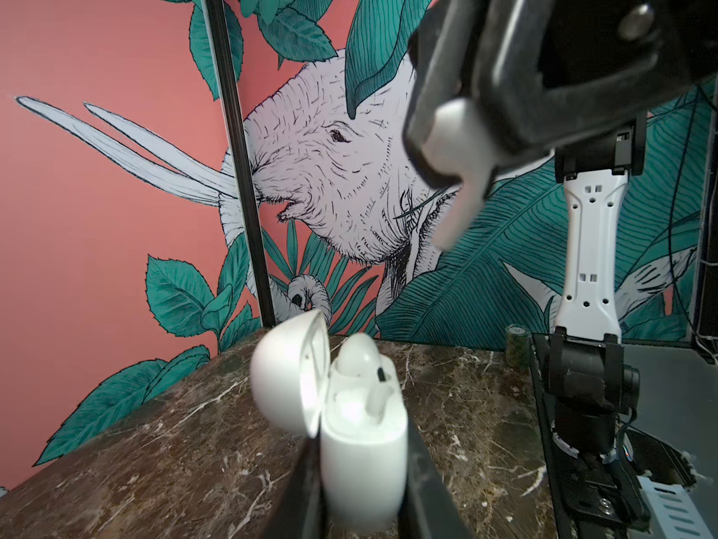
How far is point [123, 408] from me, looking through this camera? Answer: About 631 millimeters.
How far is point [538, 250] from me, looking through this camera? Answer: About 642 millimeters.
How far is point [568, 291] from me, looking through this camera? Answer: About 366 millimeters.
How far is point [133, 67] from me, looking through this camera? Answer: About 664 millimeters.
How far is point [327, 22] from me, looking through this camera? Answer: About 711 millimeters.
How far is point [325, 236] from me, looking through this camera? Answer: About 858 millimeters.
